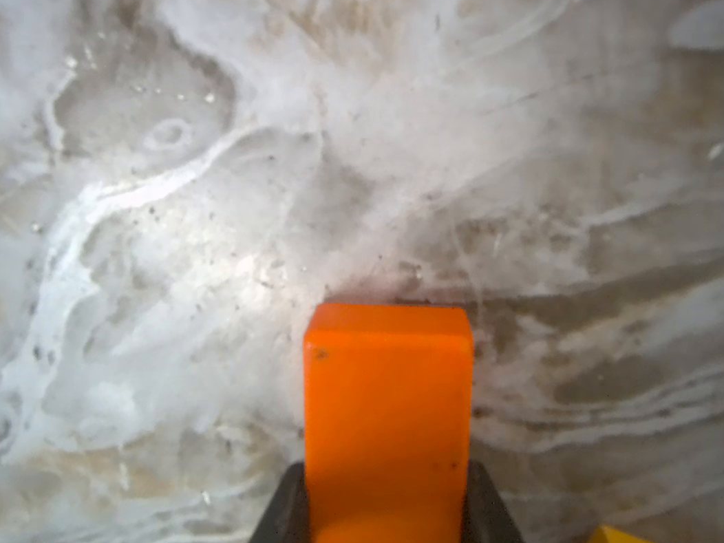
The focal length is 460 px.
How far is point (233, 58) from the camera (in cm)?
8.3
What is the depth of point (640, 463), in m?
0.093
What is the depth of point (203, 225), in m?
0.090
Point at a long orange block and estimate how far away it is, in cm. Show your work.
Pixel: (388, 359)
Endpoints: (305, 471), (466, 471)
Size in the image = 466 - 305 = 161 px
True size: about 2.8 cm
Distance = focal length * true size / size in the image = 460 * 2.8 / 161 = 8.0 cm
